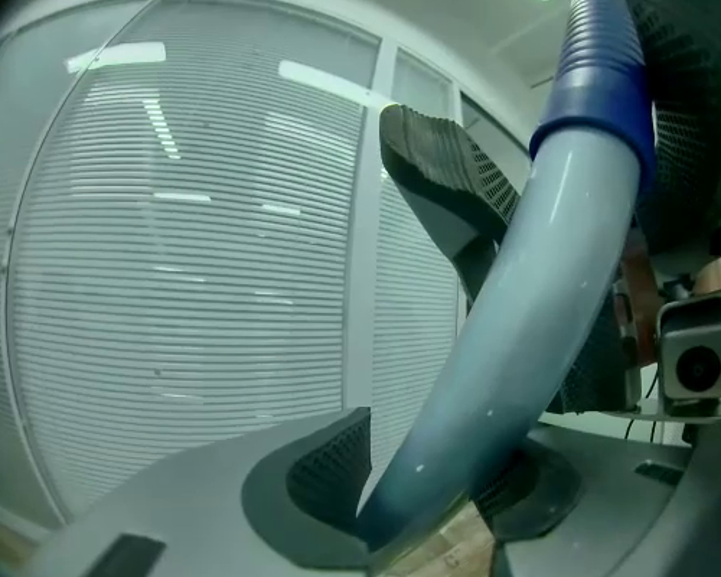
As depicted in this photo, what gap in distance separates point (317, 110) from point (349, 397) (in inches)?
40.43

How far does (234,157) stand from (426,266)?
30.11 inches

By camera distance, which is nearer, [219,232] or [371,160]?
[219,232]

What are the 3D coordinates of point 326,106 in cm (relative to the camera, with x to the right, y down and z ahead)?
(-15.6, -68.5, 70.5)

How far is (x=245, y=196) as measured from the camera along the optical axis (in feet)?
2.003

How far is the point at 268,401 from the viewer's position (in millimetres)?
602

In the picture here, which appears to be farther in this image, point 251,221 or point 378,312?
point 378,312

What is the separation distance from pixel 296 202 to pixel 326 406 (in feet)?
2.143

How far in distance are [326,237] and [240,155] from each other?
1.246ft

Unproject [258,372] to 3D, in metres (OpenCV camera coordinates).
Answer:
(-0.302, 0.239, 0.600)

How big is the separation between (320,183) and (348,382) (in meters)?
0.664

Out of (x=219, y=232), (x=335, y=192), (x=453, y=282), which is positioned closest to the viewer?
(x=219, y=232)

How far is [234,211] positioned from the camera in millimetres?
598

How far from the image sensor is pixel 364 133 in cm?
75.4

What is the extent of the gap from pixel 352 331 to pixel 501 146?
175.8 centimetres

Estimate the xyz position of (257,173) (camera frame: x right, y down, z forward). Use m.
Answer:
(-0.325, -0.348, 0.622)

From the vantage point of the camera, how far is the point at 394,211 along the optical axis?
0.794 meters

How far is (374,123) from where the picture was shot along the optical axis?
76.9cm

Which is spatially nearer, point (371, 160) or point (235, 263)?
point (235, 263)

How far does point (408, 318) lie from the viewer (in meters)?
0.797

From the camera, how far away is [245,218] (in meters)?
0.611

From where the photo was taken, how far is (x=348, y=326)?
70.6cm

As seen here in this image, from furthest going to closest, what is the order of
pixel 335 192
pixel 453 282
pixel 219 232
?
pixel 453 282 → pixel 335 192 → pixel 219 232
